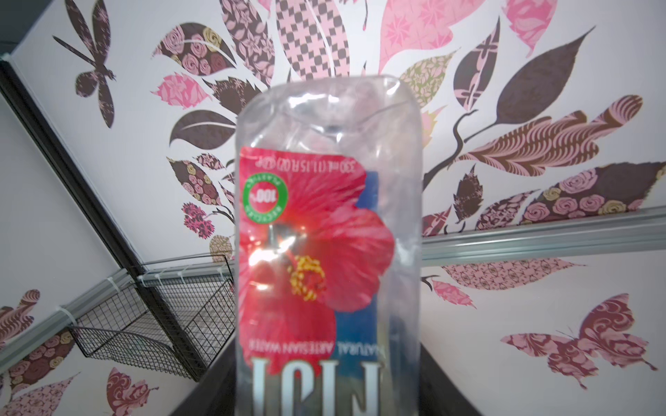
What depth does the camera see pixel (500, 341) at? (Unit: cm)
Pixel (500, 341) sits about 40.7 centimetres away.

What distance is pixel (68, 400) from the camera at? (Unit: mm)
About 515 millimetres from the camera.

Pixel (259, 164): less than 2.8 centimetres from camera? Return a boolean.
false

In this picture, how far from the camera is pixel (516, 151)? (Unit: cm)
Its depth is about 28.2 centimetres.

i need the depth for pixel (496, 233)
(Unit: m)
It's 0.304 metres away.

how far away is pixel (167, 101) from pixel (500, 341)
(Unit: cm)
roughly 70.4 centimetres

